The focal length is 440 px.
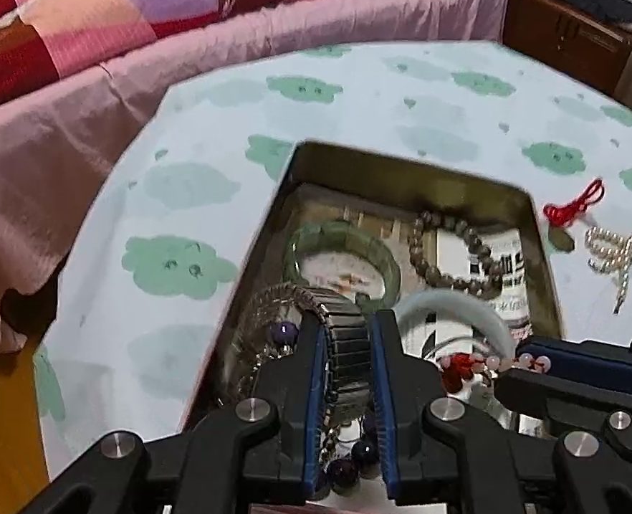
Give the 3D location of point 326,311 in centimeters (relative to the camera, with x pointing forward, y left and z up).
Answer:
(11.8, -0.3, -1.5)

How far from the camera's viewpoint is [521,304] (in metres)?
0.232

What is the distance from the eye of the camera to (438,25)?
3.866 ft

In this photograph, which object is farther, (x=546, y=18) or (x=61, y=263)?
(x=546, y=18)

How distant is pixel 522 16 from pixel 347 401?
175.1 centimetres

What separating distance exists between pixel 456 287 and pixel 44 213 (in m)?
0.744

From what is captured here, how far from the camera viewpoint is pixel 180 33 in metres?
0.757

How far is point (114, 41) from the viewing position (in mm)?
673

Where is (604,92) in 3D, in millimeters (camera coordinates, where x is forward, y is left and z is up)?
(1274, -1050, 578)

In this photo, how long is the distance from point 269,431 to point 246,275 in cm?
11.9

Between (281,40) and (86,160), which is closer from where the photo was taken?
(86,160)

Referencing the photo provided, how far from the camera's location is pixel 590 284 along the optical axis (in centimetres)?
25.8

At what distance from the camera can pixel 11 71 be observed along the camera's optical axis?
1.871ft

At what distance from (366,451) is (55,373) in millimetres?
173

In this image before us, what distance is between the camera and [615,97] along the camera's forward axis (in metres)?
1.309

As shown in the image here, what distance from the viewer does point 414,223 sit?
27.7cm

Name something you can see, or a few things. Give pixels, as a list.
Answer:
- green bracelet (343, 243)
- brown bead bracelet (451, 250)
- pearl necklace (626, 250)
- red-cord pendant (572, 211)
- open metal tin (544, 246)
- silver stretch watch band (345, 347)

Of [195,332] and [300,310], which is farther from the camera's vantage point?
[195,332]
